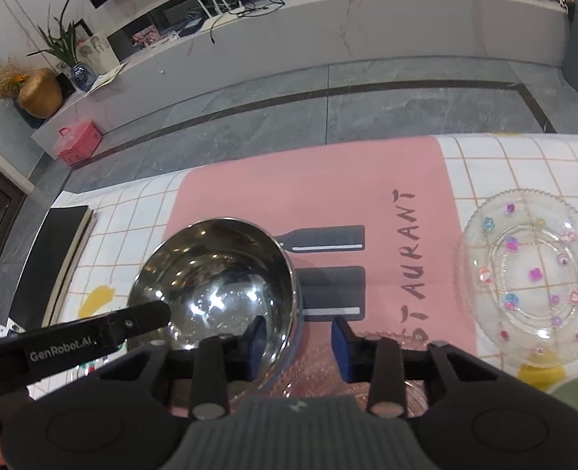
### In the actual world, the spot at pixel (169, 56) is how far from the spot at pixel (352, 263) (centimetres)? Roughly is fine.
136 cm.

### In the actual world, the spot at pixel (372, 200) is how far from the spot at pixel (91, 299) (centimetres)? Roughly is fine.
34 cm.

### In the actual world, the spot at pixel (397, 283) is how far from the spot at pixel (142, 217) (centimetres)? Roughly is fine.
30 cm.

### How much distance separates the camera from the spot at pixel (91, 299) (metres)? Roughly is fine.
0.31 m.

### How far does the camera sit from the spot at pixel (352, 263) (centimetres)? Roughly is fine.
24 cm.

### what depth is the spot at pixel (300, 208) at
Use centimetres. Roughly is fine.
28 cm.

